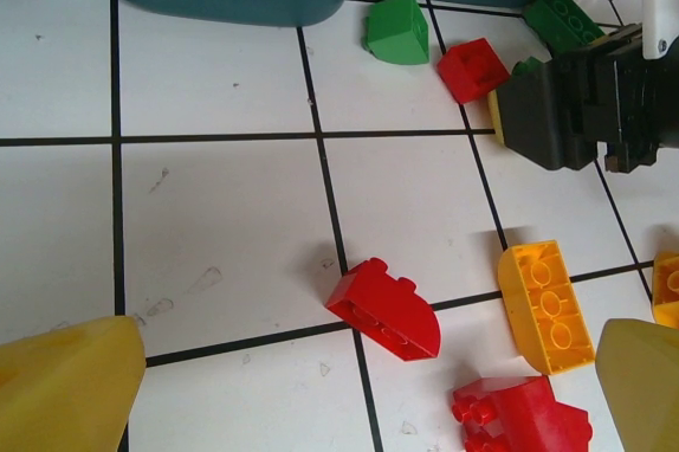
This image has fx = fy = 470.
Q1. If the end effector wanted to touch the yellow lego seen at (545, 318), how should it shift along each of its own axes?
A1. right 9.2 centimetres / down 10.3 centimetres / forward 11.3 centimetres

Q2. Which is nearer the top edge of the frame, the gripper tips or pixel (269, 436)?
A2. the gripper tips

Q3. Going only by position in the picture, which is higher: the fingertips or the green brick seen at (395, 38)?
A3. the green brick seen at (395, 38)

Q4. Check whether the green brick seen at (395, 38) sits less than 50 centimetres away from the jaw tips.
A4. yes

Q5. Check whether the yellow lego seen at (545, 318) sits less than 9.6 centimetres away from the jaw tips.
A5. no

